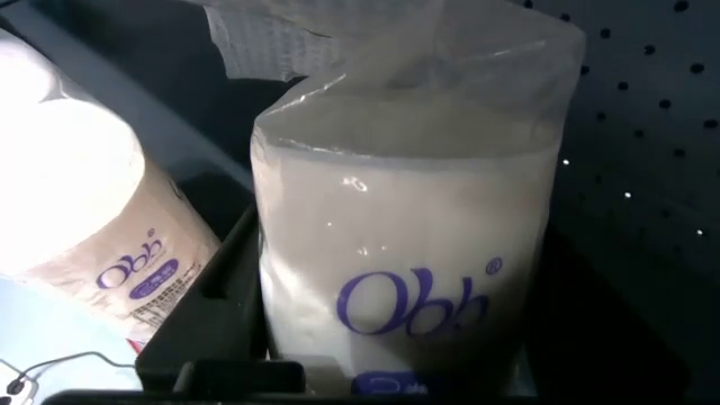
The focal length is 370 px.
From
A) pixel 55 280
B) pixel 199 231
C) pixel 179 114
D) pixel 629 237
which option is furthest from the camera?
pixel 179 114

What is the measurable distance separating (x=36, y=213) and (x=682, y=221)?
0.360 metres

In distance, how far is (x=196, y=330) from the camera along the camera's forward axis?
76 mm

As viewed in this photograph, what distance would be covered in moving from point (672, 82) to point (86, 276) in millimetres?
315

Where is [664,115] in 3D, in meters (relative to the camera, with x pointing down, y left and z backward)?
(-0.054, -0.191, -0.233)

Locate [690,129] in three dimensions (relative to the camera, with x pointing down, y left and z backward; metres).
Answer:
(-0.044, -0.202, -0.229)

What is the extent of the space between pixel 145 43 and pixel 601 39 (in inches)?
19.85

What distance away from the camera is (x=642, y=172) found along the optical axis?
0.850 ft

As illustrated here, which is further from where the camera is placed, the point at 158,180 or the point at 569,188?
the point at 569,188

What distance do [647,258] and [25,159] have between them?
1.245 feet

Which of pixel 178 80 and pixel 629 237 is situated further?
pixel 178 80

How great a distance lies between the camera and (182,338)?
7.3 centimetres

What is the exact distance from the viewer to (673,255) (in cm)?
27.6

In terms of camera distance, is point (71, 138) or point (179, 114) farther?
point (179, 114)

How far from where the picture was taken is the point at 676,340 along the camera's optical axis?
0.844 feet

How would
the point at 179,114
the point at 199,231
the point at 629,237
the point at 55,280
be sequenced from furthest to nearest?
the point at 179,114 > the point at 629,237 > the point at 199,231 > the point at 55,280

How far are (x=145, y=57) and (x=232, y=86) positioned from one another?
133mm

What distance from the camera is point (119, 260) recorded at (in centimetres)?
14.9

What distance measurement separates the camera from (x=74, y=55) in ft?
1.545

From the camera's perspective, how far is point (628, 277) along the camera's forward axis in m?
0.282

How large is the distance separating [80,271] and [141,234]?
0.93 inches

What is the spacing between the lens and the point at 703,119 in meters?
0.222

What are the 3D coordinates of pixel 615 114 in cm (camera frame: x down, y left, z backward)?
(-5.9, -17.3, -25.0)
